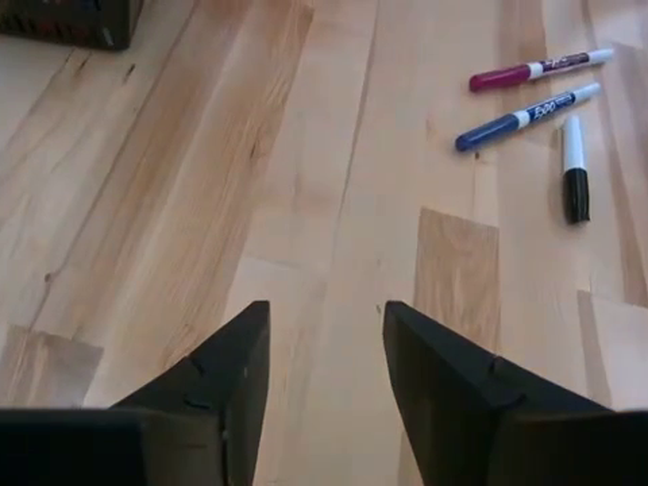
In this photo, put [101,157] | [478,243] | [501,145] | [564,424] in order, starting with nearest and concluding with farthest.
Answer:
[564,424] → [101,157] → [478,243] → [501,145]

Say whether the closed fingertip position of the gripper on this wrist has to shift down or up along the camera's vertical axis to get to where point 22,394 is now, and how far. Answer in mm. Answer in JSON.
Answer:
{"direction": "down", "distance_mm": 39}

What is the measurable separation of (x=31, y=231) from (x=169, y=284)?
6.9cm

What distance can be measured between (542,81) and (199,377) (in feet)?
1.12

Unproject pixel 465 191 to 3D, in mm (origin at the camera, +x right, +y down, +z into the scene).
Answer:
(81, -30, 260)

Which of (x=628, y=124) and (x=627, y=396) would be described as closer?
(x=627, y=396)

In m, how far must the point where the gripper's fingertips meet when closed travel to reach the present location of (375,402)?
0.10

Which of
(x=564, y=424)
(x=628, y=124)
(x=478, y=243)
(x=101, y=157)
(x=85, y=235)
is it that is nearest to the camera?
(x=564, y=424)

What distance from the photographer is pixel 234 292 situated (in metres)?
0.20

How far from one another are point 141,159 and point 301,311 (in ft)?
0.38

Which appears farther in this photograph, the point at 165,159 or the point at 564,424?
the point at 165,159

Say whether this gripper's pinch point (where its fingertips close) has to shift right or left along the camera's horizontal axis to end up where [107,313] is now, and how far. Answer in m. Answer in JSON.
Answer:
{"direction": "left", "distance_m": 0.095}

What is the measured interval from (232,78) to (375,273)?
14.6cm

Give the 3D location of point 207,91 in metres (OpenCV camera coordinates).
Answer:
(-0.069, -0.089, 0.253)

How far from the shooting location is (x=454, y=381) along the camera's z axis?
0.07 m

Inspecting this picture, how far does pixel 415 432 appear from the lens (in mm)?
89

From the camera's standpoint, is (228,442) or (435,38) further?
(435,38)

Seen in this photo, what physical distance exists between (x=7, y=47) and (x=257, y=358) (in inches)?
10.52

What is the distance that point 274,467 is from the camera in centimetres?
17.0

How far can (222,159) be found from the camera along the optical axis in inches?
9.16

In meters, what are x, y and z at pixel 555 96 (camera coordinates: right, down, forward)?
(0.162, -0.103, 0.320)

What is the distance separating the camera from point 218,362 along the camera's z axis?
0.07 metres

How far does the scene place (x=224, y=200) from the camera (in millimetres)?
221

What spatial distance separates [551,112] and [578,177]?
59 millimetres

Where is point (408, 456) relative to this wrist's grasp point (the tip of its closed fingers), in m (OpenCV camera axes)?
(0.033, 0.069, 0.073)

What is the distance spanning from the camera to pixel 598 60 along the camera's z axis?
34.6cm

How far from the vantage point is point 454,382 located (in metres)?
0.07
